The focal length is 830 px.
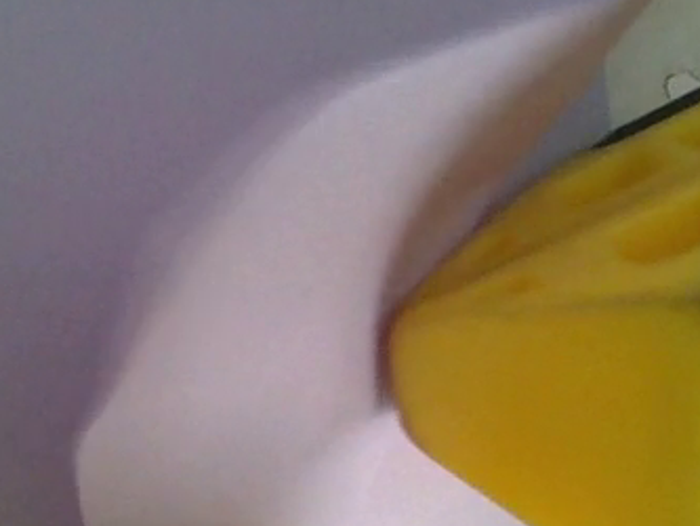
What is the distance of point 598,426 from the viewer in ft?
0.233

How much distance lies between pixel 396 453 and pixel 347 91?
0.143ft

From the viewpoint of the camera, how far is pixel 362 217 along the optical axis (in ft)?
0.314

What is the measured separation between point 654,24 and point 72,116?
0.091m

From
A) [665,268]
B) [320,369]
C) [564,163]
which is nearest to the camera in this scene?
[665,268]

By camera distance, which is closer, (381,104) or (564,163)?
(381,104)

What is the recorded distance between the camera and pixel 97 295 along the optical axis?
7.5 cm

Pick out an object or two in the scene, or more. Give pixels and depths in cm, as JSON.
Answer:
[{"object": "sheet", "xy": [217, 158], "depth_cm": 8.3}]

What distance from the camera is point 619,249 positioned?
78 mm

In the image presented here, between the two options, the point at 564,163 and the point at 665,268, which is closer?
the point at 665,268

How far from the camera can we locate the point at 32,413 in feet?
0.236

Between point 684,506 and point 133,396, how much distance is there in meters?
0.049

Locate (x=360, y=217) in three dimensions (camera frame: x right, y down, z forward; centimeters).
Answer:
(0.1, -0.5, 9.6)

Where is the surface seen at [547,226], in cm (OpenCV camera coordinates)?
(2.1, -0.4, 9.3)

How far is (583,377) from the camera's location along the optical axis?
0.232 feet

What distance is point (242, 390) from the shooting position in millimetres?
87

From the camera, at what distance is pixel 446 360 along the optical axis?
0.083 meters
